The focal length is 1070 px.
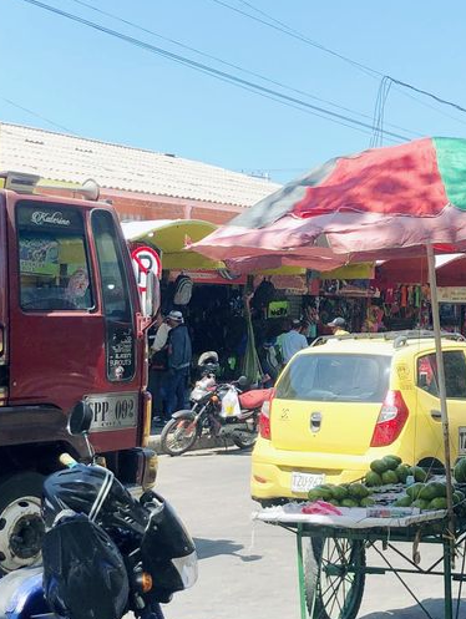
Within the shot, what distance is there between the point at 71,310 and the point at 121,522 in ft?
12.1

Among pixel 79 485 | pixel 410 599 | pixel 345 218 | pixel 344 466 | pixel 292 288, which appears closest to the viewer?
pixel 79 485

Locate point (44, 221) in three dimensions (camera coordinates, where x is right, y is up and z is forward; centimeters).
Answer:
(-125, 59, 709)

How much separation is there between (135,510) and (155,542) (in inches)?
5.9

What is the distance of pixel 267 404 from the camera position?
362 inches

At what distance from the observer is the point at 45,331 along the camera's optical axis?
696 centimetres

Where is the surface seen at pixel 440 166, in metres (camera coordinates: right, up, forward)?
(1.01, 0.69, 5.14)

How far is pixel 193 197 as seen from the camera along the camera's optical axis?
19791 millimetres

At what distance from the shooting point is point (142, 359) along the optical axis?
25.1 ft

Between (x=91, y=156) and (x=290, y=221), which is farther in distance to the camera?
(x=91, y=156)

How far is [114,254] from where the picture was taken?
7487 millimetres

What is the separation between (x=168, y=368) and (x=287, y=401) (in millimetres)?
7852

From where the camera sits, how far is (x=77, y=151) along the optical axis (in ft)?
72.1

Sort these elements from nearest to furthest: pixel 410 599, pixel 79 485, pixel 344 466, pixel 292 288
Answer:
pixel 79 485 < pixel 410 599 < pixel 344 466 < pixel 292 288

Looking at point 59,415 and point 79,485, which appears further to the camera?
point 59,415

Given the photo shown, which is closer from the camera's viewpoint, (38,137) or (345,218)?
(345,218)

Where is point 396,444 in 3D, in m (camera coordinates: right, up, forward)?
(1.29, -1.06, 8.37)

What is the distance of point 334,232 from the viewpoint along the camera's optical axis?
5130mm

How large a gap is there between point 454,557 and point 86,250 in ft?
10.9

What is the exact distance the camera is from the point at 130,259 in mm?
7559

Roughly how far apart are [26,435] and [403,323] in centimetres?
1732

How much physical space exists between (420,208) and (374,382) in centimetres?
388

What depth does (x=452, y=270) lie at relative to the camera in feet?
76.7
